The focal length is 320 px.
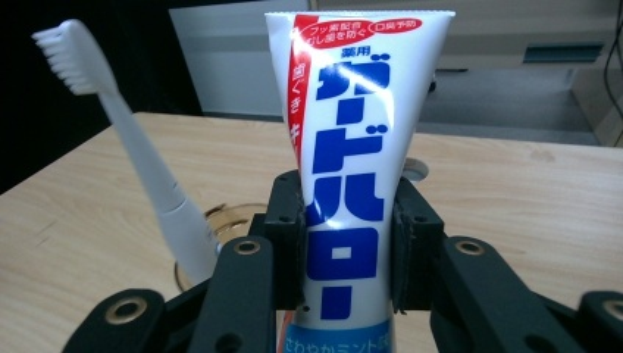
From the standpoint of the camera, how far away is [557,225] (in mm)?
291

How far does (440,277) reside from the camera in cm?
7.1

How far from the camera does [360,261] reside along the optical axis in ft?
0.263

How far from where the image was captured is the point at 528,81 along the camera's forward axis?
1673 millimetres

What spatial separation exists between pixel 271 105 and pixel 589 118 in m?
1.394

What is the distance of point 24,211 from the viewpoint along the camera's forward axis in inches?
16.73

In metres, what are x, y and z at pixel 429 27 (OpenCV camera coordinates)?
(0.033, -0.041, 0.087)

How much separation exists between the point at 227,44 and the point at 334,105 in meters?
1.527

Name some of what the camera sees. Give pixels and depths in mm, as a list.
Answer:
- white toothbrush [140, 162]: 140 mm
- toothpaste tube [353, 109]: 85 mm

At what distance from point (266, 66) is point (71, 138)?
829 millimetres

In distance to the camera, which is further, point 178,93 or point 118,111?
point 178,93

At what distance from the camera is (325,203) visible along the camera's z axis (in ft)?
0.275

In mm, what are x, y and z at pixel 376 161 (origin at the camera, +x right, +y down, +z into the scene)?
(17, -4, 84)

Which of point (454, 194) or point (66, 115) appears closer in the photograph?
point (454, 194)

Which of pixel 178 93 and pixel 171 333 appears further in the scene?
pixel 178 93

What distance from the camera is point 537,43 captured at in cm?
108.4

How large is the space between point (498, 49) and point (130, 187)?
1.250 meters

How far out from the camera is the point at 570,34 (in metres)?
1.037
